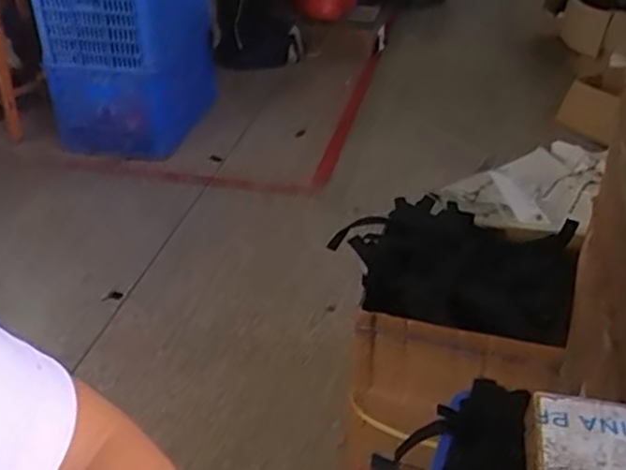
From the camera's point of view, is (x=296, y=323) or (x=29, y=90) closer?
(x=296, y=323)

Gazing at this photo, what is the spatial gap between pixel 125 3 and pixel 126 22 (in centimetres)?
5.5

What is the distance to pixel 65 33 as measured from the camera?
215.1 centimetres

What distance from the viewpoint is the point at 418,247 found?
1333mm

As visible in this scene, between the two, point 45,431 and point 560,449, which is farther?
point 560,449

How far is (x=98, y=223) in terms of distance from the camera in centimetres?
206.3

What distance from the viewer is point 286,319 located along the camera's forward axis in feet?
5.46

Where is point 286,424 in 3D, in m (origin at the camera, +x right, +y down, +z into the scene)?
(-0.054, 0.392, 1.451)

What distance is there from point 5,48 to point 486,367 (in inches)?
75.08

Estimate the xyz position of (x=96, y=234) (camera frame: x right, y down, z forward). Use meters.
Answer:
(-0.618, -0.001, 2.018)

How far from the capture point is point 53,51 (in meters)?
2.19

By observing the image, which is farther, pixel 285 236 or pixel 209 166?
pixel 209 166

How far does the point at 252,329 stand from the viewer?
1.68 m

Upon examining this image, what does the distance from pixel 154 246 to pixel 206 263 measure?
187 millimetres

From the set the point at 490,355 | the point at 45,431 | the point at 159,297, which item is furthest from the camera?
the point at 159,297

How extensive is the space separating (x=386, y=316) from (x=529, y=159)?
1399mm

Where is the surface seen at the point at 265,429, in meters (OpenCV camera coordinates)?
(-0.101, 0.410, 1.480)

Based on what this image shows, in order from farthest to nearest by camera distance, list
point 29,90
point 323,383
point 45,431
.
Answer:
1. point 29,90
2. point 323,383
3. point 45,431

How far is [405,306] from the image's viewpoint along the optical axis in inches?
48.41

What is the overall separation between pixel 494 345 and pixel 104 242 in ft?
4.24

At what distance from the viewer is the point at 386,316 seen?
3.524ft

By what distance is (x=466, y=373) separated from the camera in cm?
106.1

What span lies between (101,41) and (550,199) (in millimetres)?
1425
